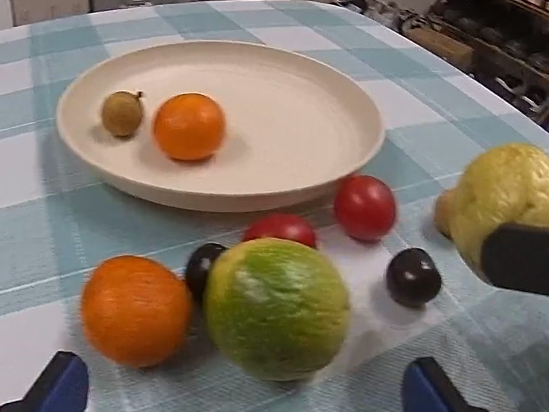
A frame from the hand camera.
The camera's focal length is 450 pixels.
Which horizontal direction does the cream plate located at (301,127) take toward the orange fruit located at (136,307) in this image, right or left? left
which direction in depth does the cream plate located at (301,127) travel to get to the orange fruit located at (136,307): farther from the camera or closer to it? closer
is the orange fruit located at (136,307) more than 2 cm across
(Y/N) Y
If the cream plate located at (301,127) is your reference, is the orange fruit located at (136,307) up or down in this image? down
